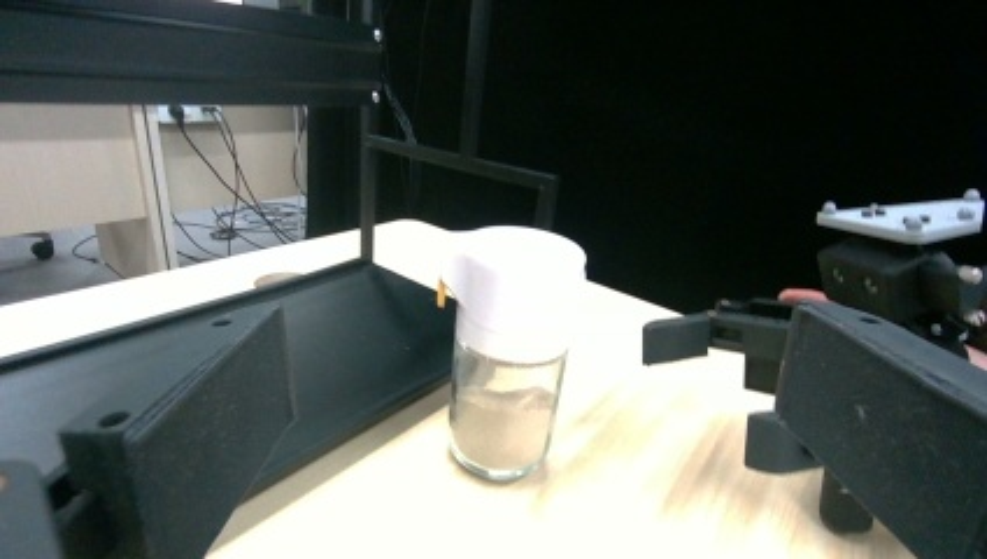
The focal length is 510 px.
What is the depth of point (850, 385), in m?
0.079
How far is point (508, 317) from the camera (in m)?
0.226
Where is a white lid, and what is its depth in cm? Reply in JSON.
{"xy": [515, 266], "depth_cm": 21.9}
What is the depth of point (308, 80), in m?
0.372
